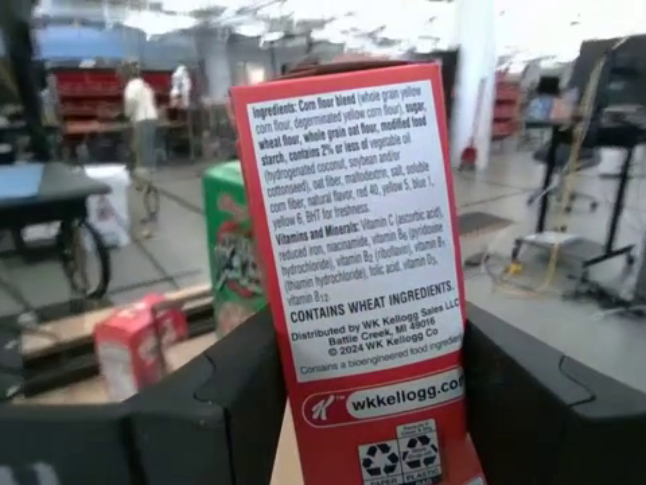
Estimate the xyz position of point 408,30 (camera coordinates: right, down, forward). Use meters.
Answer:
(0.987, -2.443, 5.018)

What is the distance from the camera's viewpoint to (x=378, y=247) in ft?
0.289

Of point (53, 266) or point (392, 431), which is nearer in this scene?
point (392, 431)

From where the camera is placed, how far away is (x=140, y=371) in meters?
0.392

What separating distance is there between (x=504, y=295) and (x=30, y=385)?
2359 mm

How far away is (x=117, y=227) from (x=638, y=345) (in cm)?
329.0

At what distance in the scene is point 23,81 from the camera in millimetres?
1092

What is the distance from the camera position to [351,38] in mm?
5067

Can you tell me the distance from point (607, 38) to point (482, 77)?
2.618 m

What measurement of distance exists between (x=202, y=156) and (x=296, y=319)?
5.704 m

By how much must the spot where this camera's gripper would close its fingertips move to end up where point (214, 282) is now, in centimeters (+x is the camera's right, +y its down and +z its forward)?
(-8.2, 0.6, 17.4)

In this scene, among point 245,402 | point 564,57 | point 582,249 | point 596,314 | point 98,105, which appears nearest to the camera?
point 245,402

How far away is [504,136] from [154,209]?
415.1cm

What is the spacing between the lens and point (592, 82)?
2.395 meters

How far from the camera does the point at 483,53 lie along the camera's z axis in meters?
4.819

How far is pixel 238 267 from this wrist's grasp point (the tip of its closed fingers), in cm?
15.8

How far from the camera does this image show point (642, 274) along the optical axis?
2.335 m

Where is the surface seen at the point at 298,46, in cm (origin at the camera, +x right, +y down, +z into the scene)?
(-28.9, -229.0, 511.2)

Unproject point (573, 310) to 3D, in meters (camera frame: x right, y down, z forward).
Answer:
(1.311, 0.356, 2.246)

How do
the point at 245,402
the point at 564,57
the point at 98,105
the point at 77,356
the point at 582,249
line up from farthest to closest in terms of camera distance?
the point at 98,105
the point at 564,57
the point at 582,249
the point at 77,356
the point at 245,402

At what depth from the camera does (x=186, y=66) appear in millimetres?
5191

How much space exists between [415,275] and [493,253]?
3.137 m

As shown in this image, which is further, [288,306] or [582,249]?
[582,249]

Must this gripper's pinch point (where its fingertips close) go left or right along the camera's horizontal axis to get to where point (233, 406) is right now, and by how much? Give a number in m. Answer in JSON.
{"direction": "left", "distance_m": 0.025}

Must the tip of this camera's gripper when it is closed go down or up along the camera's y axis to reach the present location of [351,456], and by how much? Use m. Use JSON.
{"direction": "down", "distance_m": 0.027}

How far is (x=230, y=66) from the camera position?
522.4 cm

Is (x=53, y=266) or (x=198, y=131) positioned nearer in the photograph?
(x=53, y=266)
